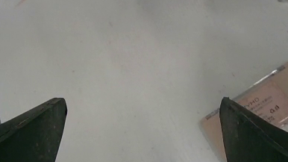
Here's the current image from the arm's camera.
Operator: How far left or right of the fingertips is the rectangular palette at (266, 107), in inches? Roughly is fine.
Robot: right: 4 inches
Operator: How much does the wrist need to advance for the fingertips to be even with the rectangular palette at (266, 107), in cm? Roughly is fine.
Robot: 7 centimetres
